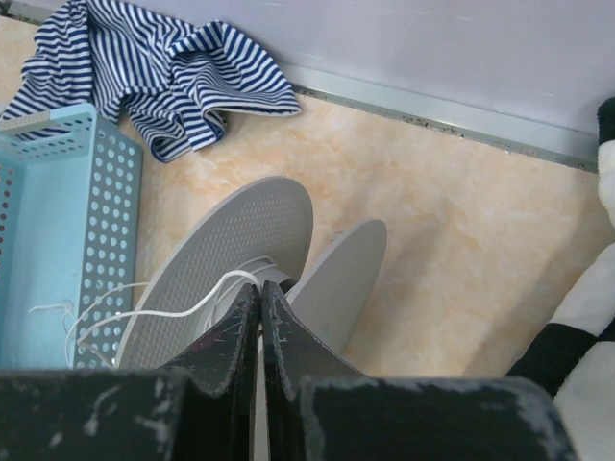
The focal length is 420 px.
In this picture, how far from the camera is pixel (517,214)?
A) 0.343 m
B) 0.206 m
A
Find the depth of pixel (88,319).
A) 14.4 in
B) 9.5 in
A
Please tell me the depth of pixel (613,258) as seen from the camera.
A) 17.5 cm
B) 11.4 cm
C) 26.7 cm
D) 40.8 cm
C
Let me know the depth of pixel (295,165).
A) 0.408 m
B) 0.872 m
A
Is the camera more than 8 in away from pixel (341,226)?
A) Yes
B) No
A
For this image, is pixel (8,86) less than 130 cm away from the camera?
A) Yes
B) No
A
